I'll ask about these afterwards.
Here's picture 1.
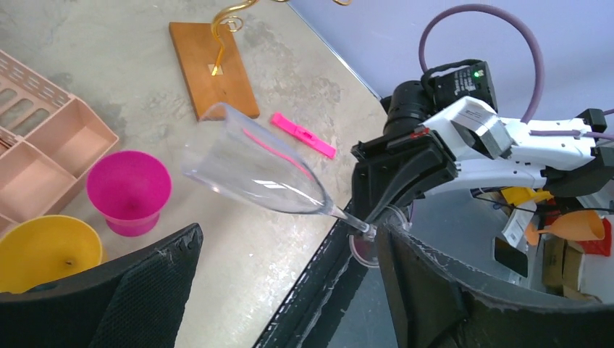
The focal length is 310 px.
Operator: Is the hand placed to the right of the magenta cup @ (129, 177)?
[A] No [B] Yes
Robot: B
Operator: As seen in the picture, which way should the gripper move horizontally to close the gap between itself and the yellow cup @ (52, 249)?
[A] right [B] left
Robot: B
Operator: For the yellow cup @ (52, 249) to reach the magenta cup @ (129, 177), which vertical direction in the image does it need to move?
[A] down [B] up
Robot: B
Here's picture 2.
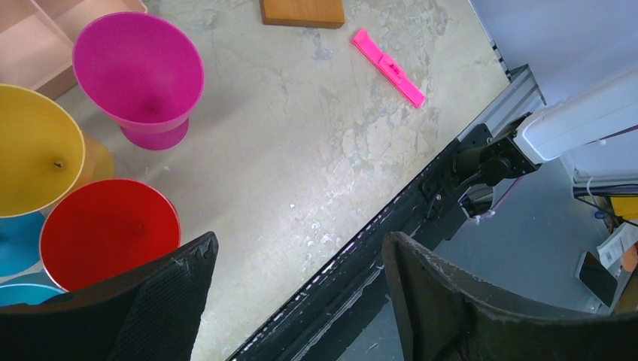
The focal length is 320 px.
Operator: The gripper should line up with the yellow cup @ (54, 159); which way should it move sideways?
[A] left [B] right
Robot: A
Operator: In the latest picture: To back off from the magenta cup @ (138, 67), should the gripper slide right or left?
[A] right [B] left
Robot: A
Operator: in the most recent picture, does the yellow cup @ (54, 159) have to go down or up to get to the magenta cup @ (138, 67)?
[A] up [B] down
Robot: A
